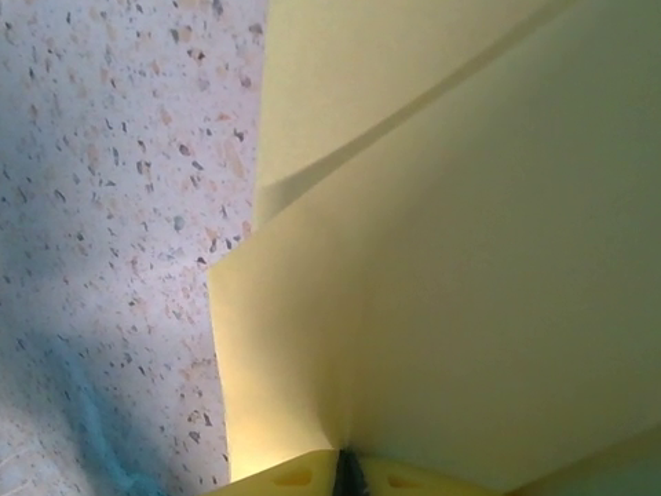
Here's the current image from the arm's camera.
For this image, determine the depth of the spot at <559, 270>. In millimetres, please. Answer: 58 millimetres
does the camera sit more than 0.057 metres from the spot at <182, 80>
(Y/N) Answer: Y
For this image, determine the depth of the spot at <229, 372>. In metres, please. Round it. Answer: 0.11 metres
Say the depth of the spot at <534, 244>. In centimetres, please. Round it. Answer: 6 centimetres
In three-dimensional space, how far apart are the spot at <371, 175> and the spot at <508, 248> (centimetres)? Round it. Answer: 2 centimetres
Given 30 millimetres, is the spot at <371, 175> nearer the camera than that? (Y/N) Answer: N
